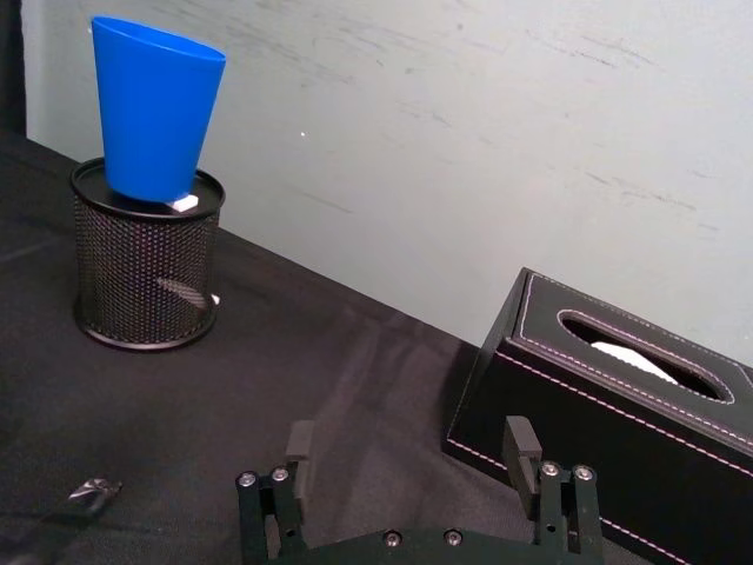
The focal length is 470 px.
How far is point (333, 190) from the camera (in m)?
0.742
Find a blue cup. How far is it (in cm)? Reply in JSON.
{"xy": [158, 77], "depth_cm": 21.6}
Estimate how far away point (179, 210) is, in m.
0.264
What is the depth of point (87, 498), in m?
0.207
